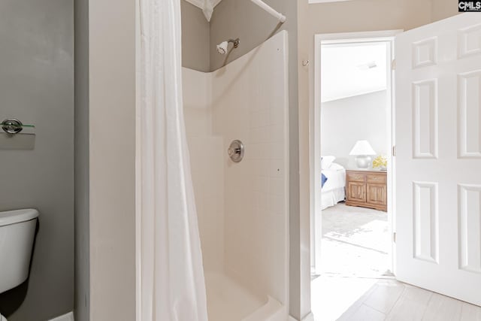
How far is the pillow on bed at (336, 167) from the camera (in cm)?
497.3
